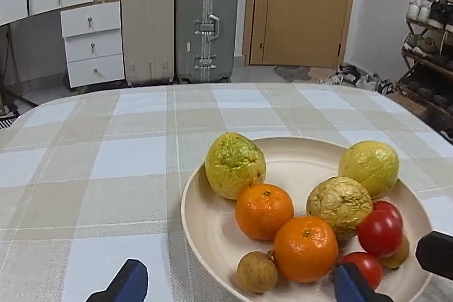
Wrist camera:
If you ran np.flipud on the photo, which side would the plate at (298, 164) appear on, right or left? Right.
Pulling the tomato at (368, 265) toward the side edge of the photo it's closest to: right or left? Right.
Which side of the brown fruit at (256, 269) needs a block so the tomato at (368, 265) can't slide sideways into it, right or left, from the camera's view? Right.
